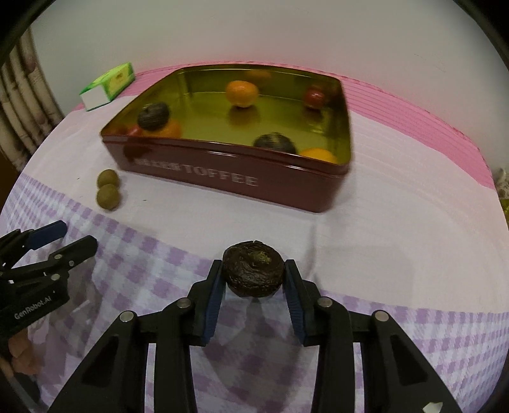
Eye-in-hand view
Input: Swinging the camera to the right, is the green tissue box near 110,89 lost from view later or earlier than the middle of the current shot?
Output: earlier
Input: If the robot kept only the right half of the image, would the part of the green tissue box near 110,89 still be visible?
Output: no
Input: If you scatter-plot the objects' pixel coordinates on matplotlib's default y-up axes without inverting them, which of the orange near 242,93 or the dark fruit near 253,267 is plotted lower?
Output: the orange
